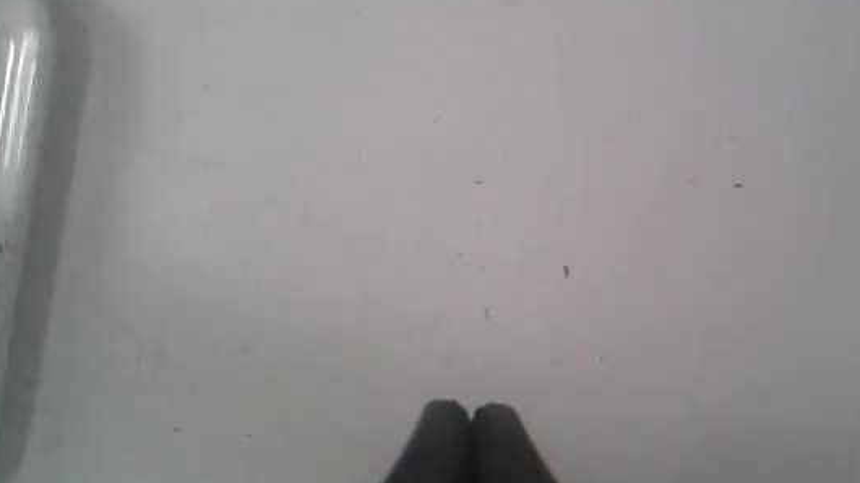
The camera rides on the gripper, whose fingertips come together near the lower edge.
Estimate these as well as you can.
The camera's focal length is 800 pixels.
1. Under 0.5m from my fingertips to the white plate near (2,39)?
Yes.
